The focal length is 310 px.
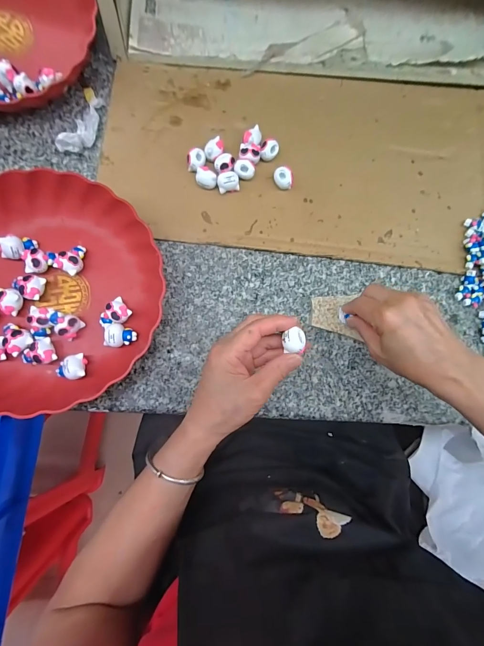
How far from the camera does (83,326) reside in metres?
0.341

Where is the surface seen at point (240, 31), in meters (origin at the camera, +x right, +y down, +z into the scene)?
(-0.002, -0.393, 0.417)

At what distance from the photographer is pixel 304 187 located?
1.310 ft

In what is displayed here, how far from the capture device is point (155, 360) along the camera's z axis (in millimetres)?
353

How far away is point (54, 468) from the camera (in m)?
1.096

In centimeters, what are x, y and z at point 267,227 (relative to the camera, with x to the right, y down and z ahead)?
(3.2, -11.9, 38.5)

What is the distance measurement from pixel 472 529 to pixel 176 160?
3.855ft

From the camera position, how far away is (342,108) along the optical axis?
42.5cm

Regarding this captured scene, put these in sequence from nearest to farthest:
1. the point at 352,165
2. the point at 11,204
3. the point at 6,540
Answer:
1. the point at 11,204
2. the point at 352,165
3. the point at 6,540

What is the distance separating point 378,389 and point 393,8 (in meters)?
0.554

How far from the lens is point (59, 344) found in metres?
0.340

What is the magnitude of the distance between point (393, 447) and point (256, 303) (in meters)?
0.318

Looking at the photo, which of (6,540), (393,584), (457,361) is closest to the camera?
(393,584)

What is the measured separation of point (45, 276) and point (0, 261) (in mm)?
54

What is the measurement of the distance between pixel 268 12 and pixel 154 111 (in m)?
0.219

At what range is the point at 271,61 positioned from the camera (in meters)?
0.413

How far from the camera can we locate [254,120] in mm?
408

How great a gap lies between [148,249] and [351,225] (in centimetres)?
25.6

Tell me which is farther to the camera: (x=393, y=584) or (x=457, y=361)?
(x=457, y=361)

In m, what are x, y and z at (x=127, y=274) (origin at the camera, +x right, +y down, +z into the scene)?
(-0.132, -0.056, 0.355)

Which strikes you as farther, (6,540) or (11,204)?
(6,540)

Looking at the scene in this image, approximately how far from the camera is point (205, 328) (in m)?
0.365

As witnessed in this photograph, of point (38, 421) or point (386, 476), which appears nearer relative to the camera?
point (386, 476)
